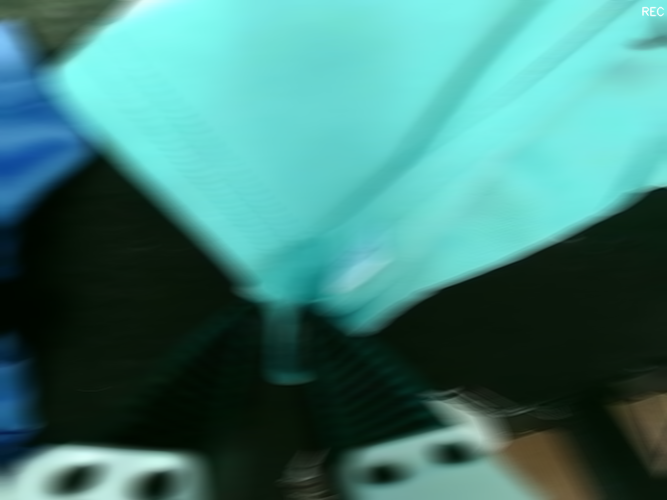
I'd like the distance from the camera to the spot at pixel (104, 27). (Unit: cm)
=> approximately 12.6 cm
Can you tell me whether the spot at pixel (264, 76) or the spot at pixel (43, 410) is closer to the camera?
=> the spot at pixel (264, 76)
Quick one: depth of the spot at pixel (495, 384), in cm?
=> approximately 23.3 cm
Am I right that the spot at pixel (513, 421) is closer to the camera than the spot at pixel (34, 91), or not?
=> no
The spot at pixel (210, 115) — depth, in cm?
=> approximately 13.6 cm
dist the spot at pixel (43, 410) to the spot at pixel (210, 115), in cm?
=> approximately 16.7 cm
